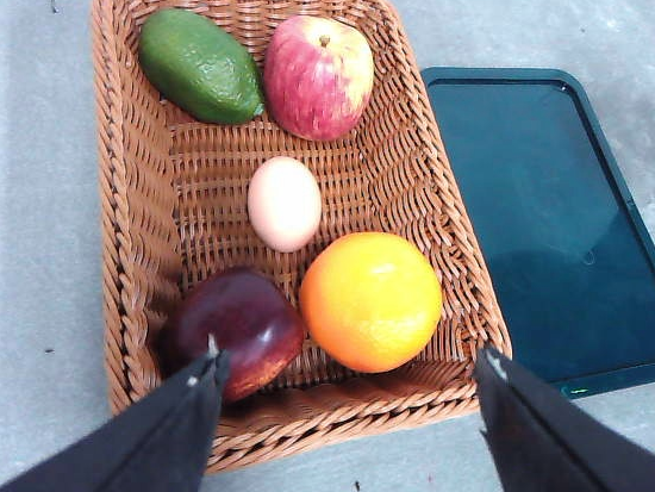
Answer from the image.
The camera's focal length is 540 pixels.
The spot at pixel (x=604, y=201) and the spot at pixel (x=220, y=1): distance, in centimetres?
32.5
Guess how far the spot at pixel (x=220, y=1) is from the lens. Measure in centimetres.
35.8
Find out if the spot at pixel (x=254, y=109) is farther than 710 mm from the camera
no
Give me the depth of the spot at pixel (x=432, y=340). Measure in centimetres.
31.5
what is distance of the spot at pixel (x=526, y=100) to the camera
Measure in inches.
17.9
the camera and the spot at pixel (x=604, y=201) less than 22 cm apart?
no
